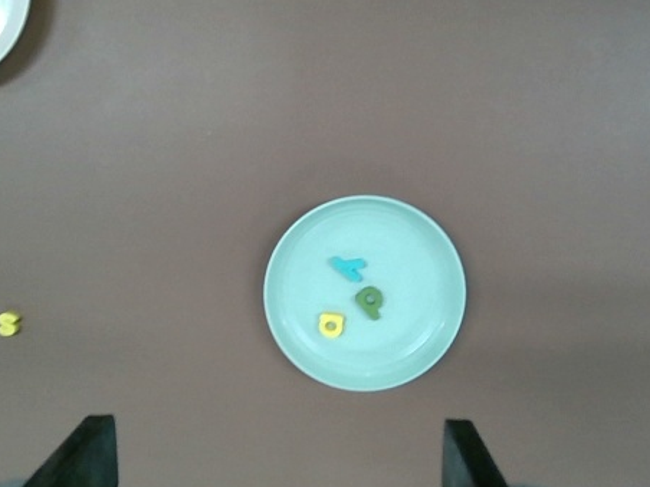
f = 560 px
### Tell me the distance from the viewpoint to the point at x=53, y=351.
0.602 meters

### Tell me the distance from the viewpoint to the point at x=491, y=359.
0.582 meters

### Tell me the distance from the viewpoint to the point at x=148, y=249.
0.578 meters

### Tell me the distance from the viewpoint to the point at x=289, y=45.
0.538 meters

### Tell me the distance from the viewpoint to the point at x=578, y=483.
0.600 meters

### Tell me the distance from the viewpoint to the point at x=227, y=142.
0.557 meters

